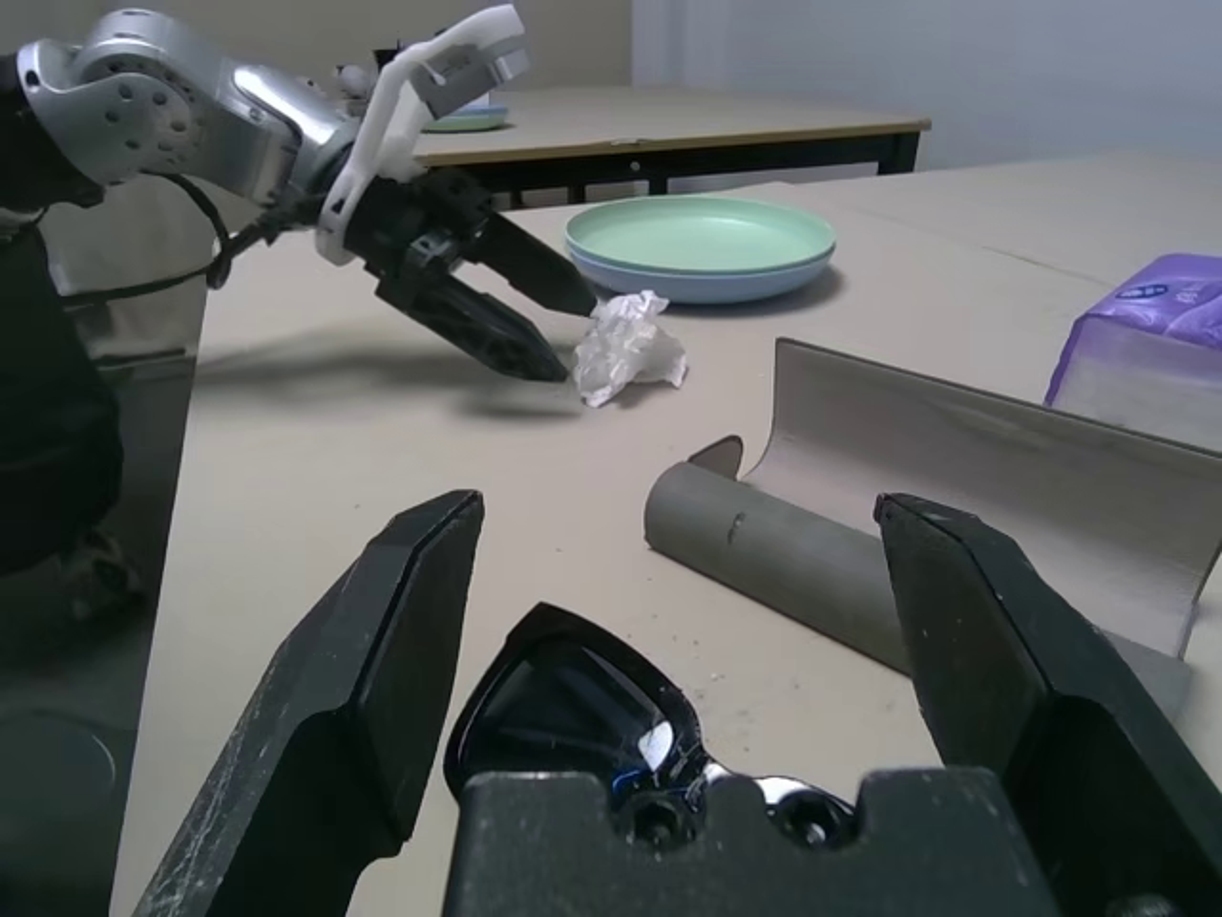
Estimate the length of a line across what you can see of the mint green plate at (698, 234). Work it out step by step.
Actual size ≈ 18.7 cm
Opposite edges: (568, 234), (833, 234)
Size in pixels = 833 − 568 = 265 px
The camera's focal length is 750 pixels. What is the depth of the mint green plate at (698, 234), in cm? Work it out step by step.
Distance from the camera = focal length × actual size / size in pixels = 750 × 18.7 / 265 = 52.9 cm
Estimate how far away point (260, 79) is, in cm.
33.6
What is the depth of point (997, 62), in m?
1.693
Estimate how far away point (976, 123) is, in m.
1.766
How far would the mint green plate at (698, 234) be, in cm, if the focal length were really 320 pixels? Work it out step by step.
Distance from the camera = focal length × actual size / size in pixels = 320 × 18.7 / 265 = 22.6 cm
